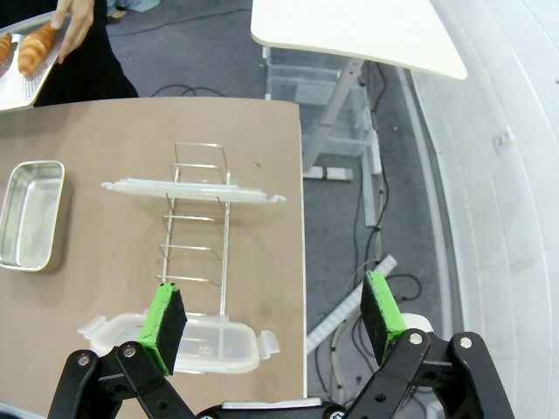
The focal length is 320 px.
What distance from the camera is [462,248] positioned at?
1403 millimetres

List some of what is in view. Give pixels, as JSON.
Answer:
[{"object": "wire rack", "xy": [196, 246]}, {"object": "clear lid", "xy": [193, 192]}]

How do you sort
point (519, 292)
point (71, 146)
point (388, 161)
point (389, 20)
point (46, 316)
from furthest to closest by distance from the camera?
point (388, 161), point (519, 292), point (389, 20), point (71, 146), point (46, 316)

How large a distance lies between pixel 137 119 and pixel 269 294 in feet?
1.36

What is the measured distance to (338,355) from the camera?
128.9 centimetres

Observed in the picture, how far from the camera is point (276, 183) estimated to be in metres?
0.56

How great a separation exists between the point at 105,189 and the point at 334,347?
115.0 cm

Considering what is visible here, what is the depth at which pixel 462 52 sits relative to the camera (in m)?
1.30

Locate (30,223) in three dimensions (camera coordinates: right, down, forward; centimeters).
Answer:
(-45.2, 1.4, 44.0)

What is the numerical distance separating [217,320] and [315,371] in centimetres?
98.6

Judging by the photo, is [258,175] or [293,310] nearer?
[293,310]

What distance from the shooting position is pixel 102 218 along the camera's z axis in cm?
47.0

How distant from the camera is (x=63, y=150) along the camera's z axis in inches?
19.69

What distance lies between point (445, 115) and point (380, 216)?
0.68 m

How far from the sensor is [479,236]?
50.34 inches

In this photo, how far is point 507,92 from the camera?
1.04 m

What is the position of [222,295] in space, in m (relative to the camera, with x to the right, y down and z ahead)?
(-0.091, 0.121, 0.462)

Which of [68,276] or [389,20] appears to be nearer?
[68,276]
